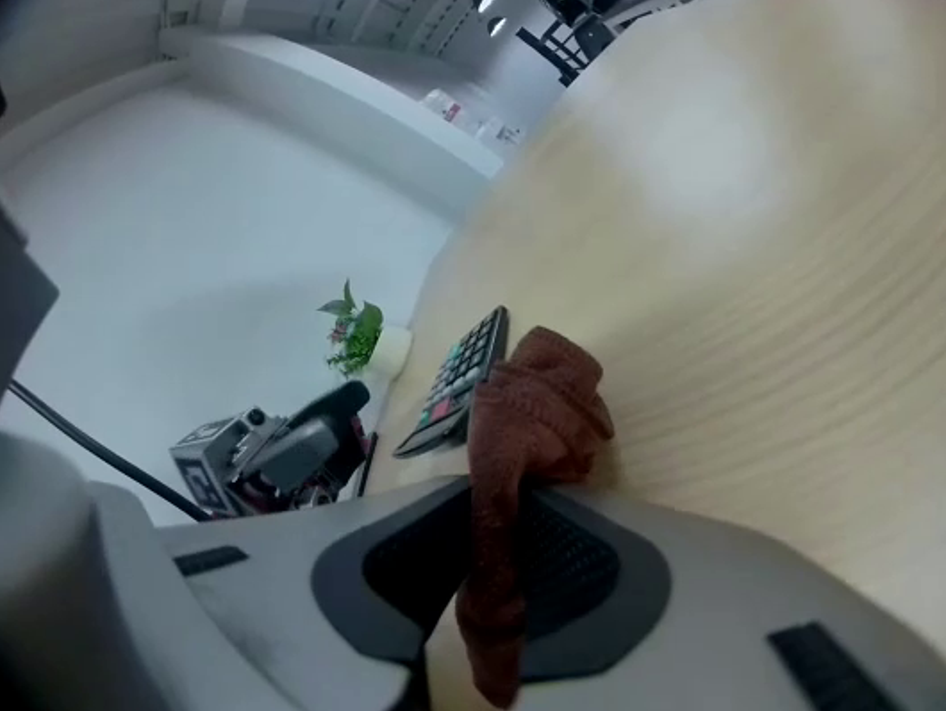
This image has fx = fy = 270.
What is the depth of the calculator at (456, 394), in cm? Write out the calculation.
Actual span ≈ 15.2 cm
Endpoints: (426, 450), (503, 307)
Span in the image = √((503 − 426)² + (450 − 307)²) = 162 px
Depth = focal length × actual span / span in the image = 270 × 15.2 / 162 = 25.3 cm
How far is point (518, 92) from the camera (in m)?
4.093
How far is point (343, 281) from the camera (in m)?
0.723
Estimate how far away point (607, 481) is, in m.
0.113
